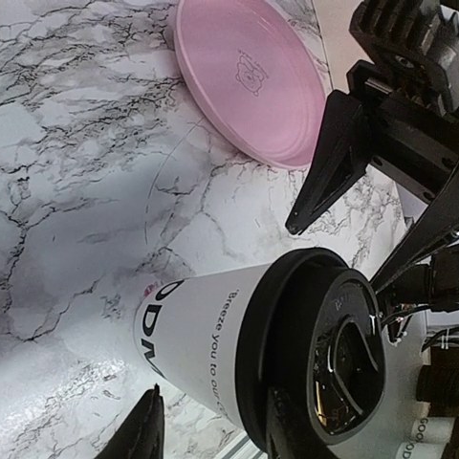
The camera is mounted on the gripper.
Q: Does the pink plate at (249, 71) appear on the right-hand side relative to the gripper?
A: yes
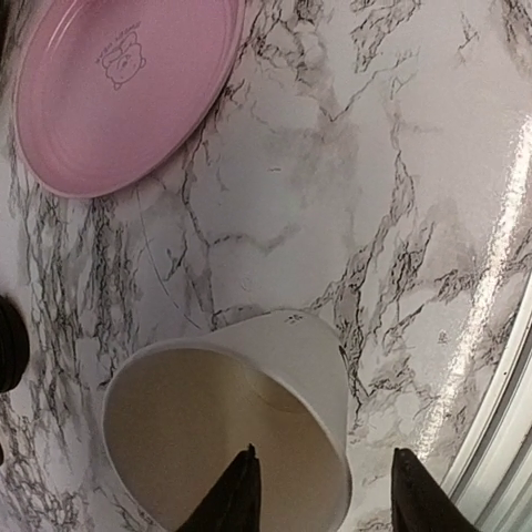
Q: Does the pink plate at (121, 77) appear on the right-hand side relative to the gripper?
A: no
